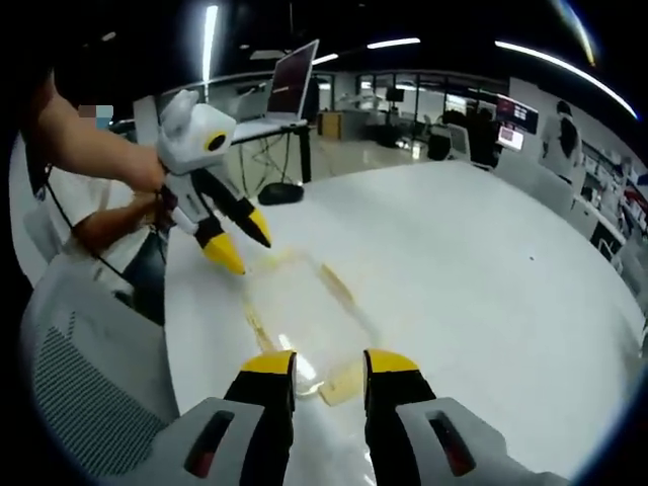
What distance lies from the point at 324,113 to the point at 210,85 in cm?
299.7

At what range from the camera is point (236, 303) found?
0.24 metres

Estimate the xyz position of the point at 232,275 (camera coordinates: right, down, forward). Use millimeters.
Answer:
(-131, 36, 272)

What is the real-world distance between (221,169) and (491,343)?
389 mm

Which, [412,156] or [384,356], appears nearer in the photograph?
[384,356]

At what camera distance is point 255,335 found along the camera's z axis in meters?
0.20

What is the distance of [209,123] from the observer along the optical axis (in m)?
0.16

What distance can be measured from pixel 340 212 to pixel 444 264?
0.21 metres

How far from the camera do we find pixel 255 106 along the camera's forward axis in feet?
13.79

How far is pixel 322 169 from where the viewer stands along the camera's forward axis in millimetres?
2867

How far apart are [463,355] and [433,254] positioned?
0.17 m

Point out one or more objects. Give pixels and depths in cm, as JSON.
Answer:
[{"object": "yellow latch", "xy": [342, 383], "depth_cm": 16.7}, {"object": "container", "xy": [304, 314], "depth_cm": 22.9}]

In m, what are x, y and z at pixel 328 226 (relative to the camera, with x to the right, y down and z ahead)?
(0.002, -0.040, 0.366)

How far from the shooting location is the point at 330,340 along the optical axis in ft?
0.67

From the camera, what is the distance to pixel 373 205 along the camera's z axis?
1.416 feet

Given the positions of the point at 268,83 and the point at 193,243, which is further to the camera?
the point at 268,83

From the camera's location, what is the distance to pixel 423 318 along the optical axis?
0.22 meters
